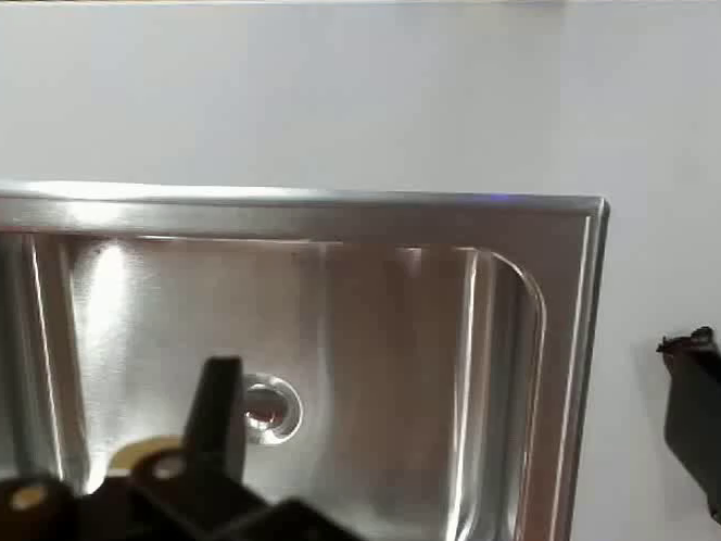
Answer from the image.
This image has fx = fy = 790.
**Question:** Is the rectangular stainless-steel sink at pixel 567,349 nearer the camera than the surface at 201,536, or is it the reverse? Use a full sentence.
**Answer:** Of the rectangular stainless-steel sink at pixel 567,349 and the surface at 201,536, the camera is closer to the surface at 201,536.

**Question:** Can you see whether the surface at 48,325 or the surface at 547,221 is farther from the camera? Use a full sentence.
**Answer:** Seen from the camera, of the surface at 48,325 and the surface at 547,221 the further one is the surface at 48,325.

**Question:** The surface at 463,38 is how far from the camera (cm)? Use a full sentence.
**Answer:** The camera sees the surface at 463,38 at a depth of 46.8 cm.

